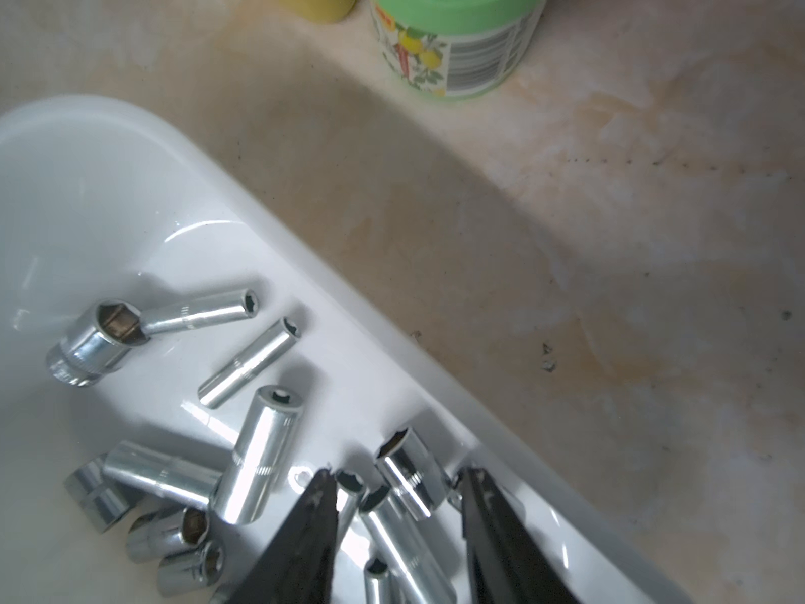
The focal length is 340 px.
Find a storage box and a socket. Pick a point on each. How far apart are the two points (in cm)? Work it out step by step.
Storage box: at (49, 172), depth: about 9.3 cm
Socket: at (412, 480), depth: about 13.1 cm
Difference in the image plane: about 14.2 cm
Depth difference = 13.1 - 9.3 = 3.8 cm
Distance = sqrt(difference in the image plane^2 + depth difference^2) = sqrt(14.2^2 + 3.8^2) = 14.7 cm
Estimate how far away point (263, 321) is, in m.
0.145
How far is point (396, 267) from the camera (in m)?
0.143
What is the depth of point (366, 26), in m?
0.143
